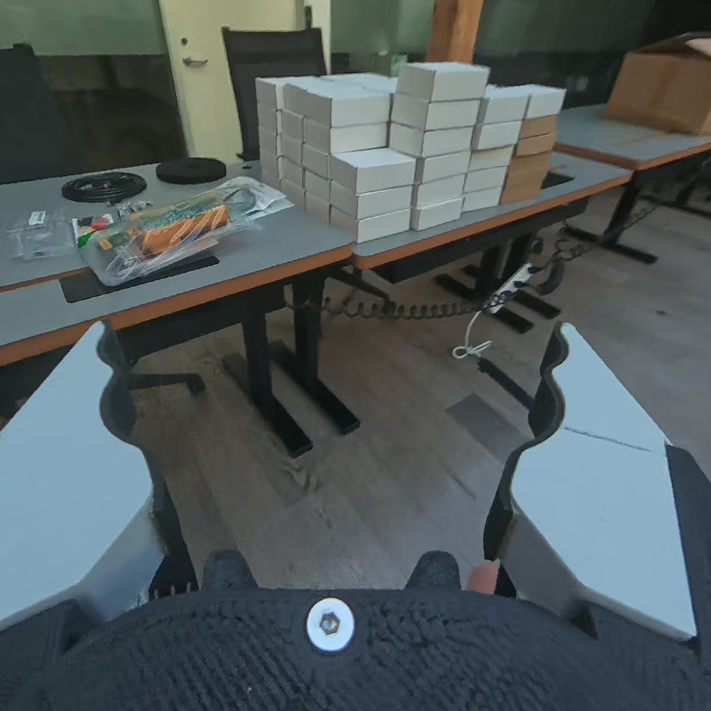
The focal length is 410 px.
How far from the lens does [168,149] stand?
107.84 inches

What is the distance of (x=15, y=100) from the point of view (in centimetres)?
98.0

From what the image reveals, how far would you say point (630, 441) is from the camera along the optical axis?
8.4 centimetres

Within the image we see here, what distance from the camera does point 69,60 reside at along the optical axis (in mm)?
2160

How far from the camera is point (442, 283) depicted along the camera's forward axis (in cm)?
222.3

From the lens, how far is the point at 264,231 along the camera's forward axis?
85.4 centimetres

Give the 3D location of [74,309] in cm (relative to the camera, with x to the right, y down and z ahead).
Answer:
(-43.5, -7.4, 60.6)

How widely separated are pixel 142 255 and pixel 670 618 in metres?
0.770

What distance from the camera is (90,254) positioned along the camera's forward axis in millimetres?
706

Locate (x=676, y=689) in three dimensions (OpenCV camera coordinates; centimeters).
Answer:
(3.7, 3.9, 5.2)

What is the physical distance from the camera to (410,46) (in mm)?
3387

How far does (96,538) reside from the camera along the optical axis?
0.063m

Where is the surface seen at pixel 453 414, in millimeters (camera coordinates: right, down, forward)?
(352, 204, 1524)

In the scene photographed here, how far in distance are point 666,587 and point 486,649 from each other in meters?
0.030

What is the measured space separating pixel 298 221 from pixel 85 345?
86.1 cm

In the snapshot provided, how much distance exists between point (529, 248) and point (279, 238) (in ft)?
5.079
